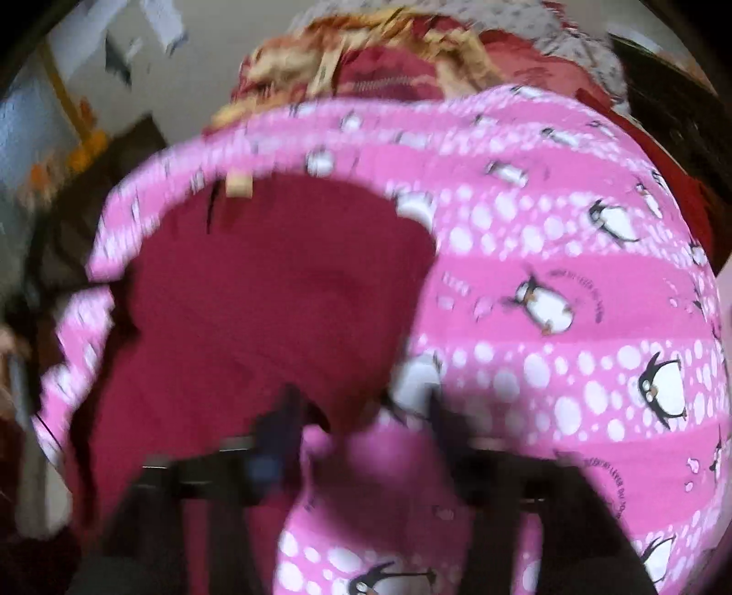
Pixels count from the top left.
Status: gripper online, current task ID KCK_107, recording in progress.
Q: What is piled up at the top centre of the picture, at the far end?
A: A heap of fabric or blankets
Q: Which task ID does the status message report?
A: The status message reports task ID KCK_107.
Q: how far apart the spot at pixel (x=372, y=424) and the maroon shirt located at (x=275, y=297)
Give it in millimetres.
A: roughly 110 mm
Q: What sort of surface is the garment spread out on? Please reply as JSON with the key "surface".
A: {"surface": "a bed with a patterned sheet"}
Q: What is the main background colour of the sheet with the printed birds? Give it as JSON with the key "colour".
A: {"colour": "pink"}
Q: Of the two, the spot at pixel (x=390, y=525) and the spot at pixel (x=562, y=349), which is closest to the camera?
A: the spot at pixel (x=390, y=525)
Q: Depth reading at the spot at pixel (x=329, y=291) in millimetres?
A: roughly 180 mm
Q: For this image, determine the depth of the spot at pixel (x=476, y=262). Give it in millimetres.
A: roughly 205 mm
